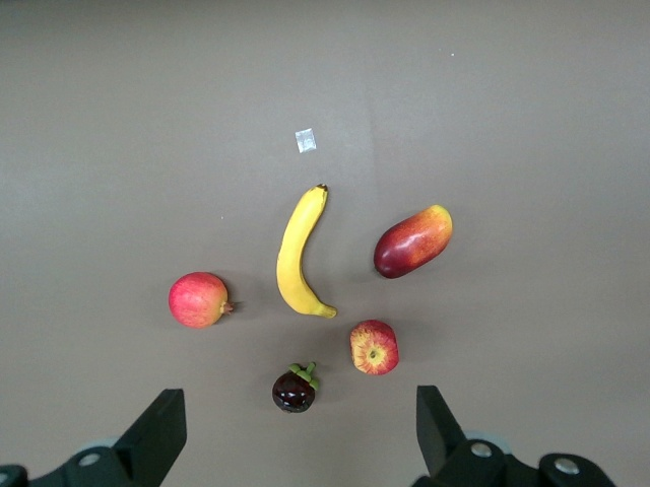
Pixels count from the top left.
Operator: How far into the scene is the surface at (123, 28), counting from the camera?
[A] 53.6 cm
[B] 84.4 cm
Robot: A
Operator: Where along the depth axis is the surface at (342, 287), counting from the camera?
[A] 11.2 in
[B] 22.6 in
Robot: B
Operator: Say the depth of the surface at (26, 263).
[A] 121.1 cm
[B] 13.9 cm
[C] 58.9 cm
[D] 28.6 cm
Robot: C
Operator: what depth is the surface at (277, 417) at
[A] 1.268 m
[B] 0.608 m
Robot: B
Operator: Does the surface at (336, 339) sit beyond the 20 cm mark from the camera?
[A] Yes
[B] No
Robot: A
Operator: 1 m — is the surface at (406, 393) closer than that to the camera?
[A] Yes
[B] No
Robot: A
